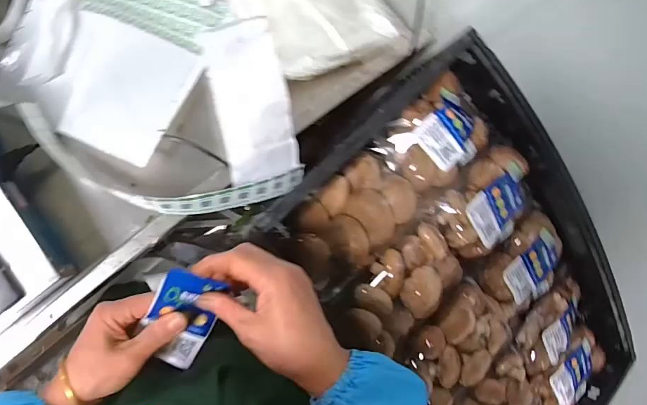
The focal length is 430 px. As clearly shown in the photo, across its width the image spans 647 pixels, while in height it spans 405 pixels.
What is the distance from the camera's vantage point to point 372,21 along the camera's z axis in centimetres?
57.7

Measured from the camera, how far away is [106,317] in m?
0.311

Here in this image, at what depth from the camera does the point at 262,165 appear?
1.713 ft

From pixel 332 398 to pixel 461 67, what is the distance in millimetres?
448

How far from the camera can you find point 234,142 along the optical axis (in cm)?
50.1

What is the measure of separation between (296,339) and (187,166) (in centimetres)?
33.0

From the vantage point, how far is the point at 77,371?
284 millimetres

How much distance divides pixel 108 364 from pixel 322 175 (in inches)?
10.68

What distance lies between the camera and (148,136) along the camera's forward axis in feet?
1.597

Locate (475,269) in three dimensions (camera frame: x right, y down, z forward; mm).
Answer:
(220, 83, 584)

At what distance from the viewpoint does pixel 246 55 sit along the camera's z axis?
0.513 meters

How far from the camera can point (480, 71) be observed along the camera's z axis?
0.529m

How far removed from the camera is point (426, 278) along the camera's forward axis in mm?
481

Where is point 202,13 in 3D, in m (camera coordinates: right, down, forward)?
(-0.150, -0.272, 0.555)

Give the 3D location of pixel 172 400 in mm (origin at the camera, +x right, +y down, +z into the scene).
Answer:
(-122, 167, 319)

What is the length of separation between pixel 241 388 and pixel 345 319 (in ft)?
0.583
